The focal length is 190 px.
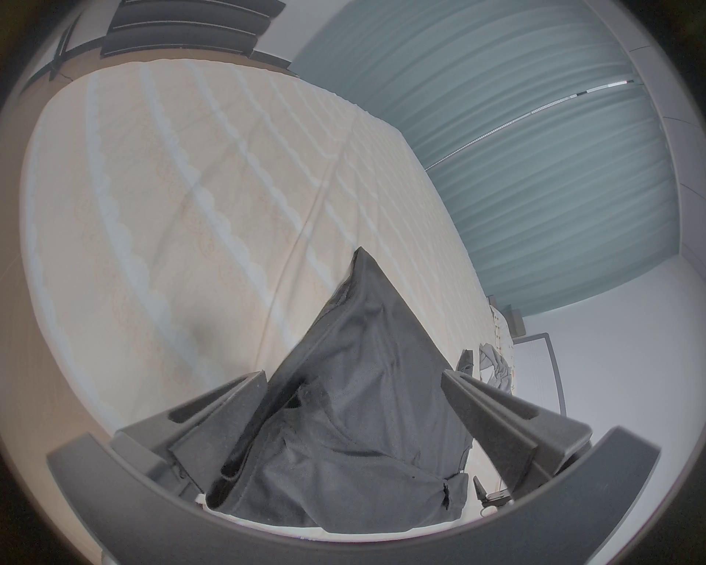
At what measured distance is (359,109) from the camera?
1.854 feet

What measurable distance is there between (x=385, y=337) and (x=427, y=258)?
1.019 feet

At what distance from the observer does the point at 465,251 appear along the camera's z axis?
1.105 metres

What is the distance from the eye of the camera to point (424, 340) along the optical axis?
32.5 cm

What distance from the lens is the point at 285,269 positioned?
0.579 ft

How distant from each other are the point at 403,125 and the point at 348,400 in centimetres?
165.7

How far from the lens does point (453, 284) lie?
0.612m

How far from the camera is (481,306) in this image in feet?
3.236

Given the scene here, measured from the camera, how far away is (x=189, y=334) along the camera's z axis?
10.4 cm

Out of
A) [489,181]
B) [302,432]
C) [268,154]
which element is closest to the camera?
[302,432]

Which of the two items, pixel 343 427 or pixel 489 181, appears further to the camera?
pixel 489 181

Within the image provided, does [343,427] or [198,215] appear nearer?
[198,215]

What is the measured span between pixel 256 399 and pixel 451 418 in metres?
0.437

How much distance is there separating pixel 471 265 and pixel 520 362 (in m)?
0.978

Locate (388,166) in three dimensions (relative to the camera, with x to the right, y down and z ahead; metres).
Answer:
(0.114, -0.352, 0.516)

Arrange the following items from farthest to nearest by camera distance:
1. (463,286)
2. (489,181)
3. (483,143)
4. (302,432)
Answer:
(489,181)
(483,143)
(463,286)
(302,432)

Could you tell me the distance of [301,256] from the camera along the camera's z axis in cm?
19.5

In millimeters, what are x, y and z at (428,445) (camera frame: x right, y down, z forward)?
(128, 269, 243)

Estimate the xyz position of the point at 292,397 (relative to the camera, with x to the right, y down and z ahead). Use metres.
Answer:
(-0.047, 0.091, 0.134)

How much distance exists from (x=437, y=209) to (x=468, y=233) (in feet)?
2.513

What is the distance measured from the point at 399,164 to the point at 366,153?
10.09 inches

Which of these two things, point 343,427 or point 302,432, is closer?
point 302,432

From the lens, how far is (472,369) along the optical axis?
493mm
